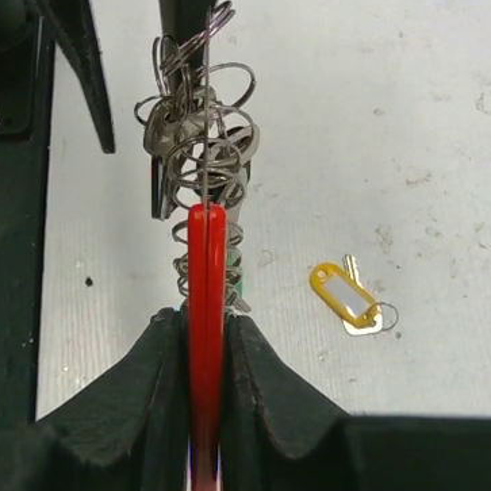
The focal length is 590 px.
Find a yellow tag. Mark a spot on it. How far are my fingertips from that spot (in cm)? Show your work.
Where the fingertips would meet: pixel (204, 325), depth ~ 14.9 cm
Yellow tag: pixel (349, 300), depth ~ 36.8 cm
Forward = object depth - fingertip depth = 36.8 - 14.9 = 21.9 cm
Right of the fingertips ~ 8.6 cm
Down from the fingertips ~ 1.1 cm
Distance = sqrt(forward**2 + right**2 + down**2) = sqrt(21.9**2 + 8.6**2 + 1.1**2) = 23.6 cm
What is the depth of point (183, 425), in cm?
11.8
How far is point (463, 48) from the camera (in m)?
0.449
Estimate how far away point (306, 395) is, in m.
0.090
